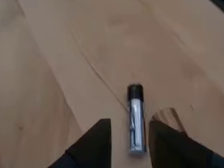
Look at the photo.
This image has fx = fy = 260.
### How far is it from point x=19, y=102 over to the slim battery at x=136, y=119 (millimetres)? Return JSON.
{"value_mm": 71}

### how far away is point x=78, y=123 from point x=91, y=57
Give it in millimetres. Return JSON.
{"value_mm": 51}

### So how far away from us is the slim battery at x=136, y=119 in this picture (millimetres)? Return JSON.
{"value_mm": 148}

### Which is closer to where the photo was taken from, point x=129, y=12 or point x=91, y=57? Return JSON.
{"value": "point x=91, y=57"}

### Can you tell how far point x=35, y=33 is from the camera (millimetres)? Return JSON.
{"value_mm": 193}

### Point x=206, y=21 — depth (millimetres)? Return JSON.
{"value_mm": 209}

